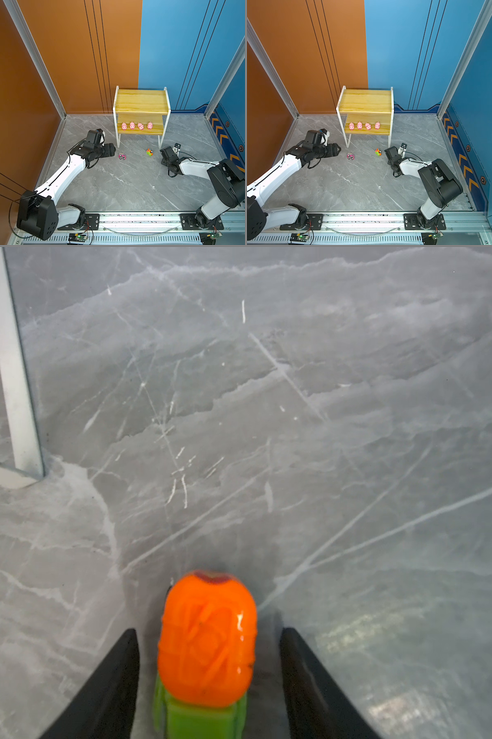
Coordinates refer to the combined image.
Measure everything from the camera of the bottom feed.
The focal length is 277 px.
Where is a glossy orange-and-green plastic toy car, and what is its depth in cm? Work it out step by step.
Position in the image: (205, 656)
Edge pixels: (157, 652), (255, 661)
Size in the image = sqrt((255 - 157)**2 + (661 - 652)**2) = 98 px
Physical size ~ 2.5 cm
Depth = focal length * physical size / size in the image = 277 * 2.5 / 98 = 7.1 cm
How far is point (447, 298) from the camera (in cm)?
12.0
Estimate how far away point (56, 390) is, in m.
0.133
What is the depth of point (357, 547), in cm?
10.3
